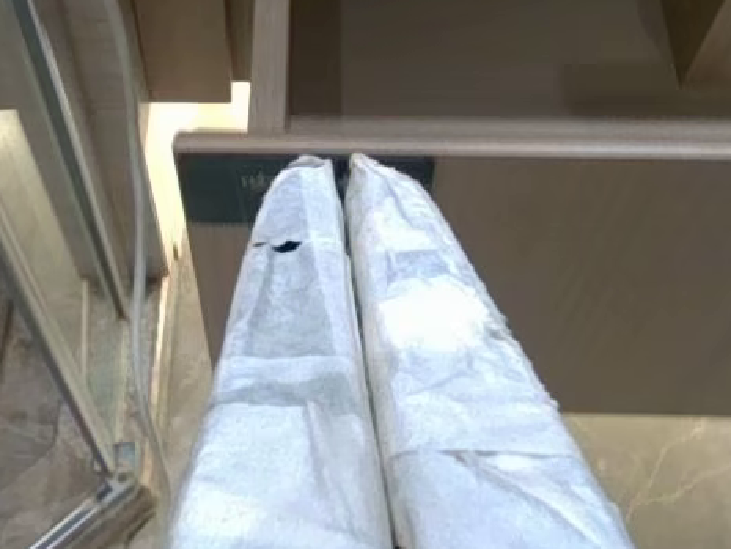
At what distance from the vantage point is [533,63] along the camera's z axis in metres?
0.642

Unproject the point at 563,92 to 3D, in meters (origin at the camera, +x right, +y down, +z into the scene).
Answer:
(0.118, -0.111, 0.635)

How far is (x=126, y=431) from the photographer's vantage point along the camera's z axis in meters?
0.733

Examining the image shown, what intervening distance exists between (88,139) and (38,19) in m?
0.119

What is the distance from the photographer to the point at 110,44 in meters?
0.564

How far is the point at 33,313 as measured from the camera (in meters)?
0.478

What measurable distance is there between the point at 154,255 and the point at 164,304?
0.168 ft

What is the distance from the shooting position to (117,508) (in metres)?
0.703

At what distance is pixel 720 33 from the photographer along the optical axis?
0.600 meters

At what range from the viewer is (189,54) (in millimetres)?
646

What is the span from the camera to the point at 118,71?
58.2cm

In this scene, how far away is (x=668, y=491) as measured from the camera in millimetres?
779

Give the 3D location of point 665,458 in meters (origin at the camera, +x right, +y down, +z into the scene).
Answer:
(0.219, 0.136, 0.791)

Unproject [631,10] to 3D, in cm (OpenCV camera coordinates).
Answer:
(16.7, -16.9, 66.9)
